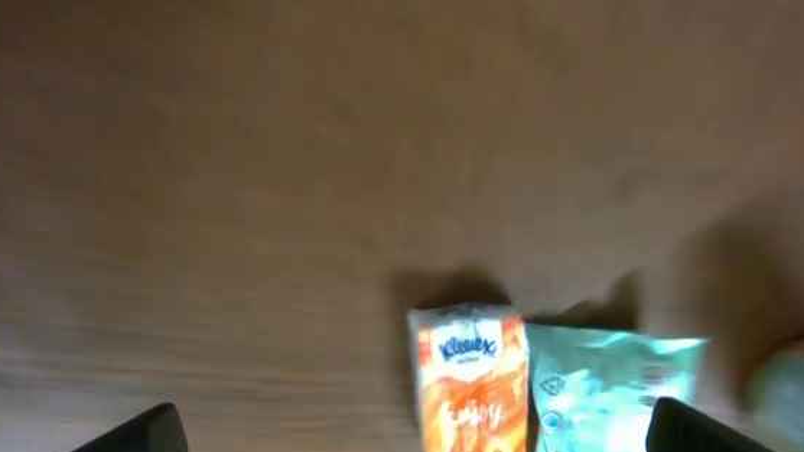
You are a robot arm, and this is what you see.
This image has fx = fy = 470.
[request] If you cut the photo in half but wanted to keep the teal packet seen at x=602, y=370, which half would you keep, right or left?
[reply] Right.
[request] If this photo were turned upside down, would the grain packet seen at x=468, y=337 show up to the right or left of the teal packet seen at x=602, y=370?
[reply] Right.
